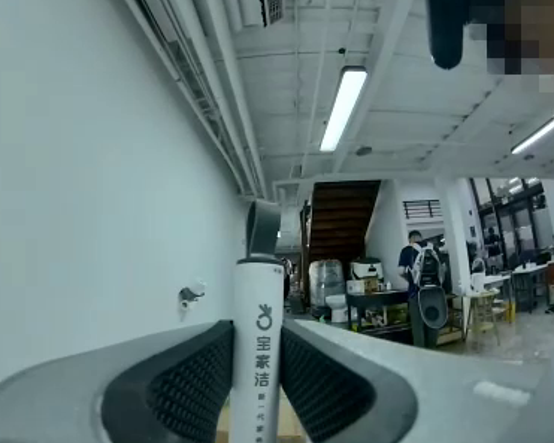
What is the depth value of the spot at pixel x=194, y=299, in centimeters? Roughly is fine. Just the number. 165
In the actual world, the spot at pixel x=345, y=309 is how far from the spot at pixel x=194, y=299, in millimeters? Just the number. 2861
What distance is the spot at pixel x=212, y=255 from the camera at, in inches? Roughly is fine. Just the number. 95
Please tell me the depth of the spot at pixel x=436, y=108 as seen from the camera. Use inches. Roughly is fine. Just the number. 91
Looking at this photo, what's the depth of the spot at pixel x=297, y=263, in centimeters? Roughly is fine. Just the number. 488
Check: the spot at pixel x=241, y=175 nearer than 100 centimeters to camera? no
